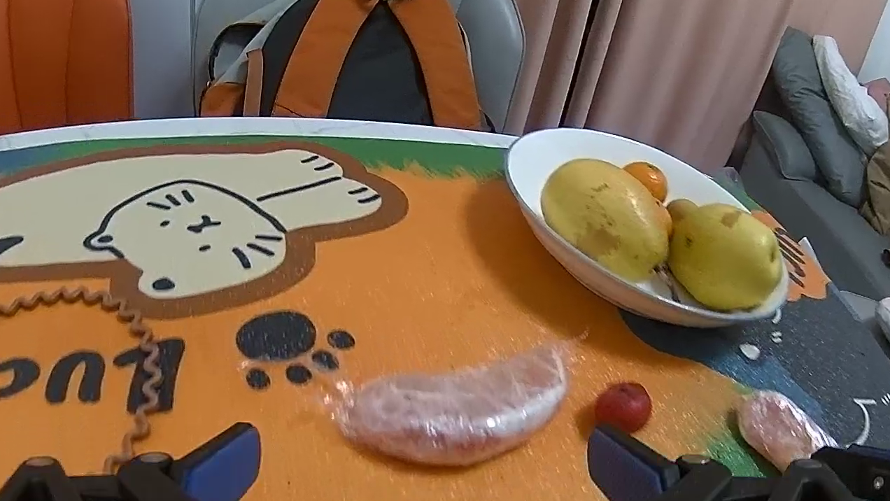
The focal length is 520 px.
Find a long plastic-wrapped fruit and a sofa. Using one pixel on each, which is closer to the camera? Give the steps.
Long plastic-wrapped fruit: at (453, 408), depth ~ 19.2 cm
Sofa: at (851, 173), depth ~ 139.0 cm
Depths: 19.2 < 139.0
Closer: long plastic-wrapped fruit
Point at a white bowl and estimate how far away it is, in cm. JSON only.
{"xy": [530, 187], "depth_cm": 30.3}
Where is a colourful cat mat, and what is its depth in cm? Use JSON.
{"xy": [82, 327], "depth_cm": 21.2}
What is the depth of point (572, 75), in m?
1.417
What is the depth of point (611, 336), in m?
0.268
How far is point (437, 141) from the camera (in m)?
0.400
